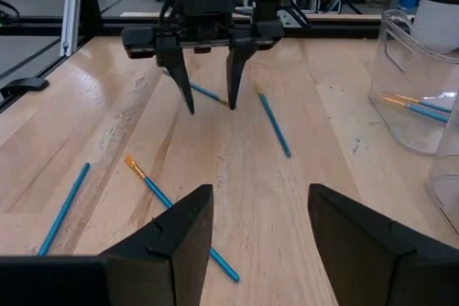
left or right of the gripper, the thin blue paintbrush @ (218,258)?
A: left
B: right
A
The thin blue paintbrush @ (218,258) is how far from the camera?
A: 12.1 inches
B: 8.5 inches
B
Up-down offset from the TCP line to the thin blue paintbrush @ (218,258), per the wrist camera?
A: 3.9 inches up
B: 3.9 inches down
B
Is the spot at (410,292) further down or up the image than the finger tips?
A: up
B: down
B
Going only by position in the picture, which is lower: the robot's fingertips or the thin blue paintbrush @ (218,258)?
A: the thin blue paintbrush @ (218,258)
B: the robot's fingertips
A
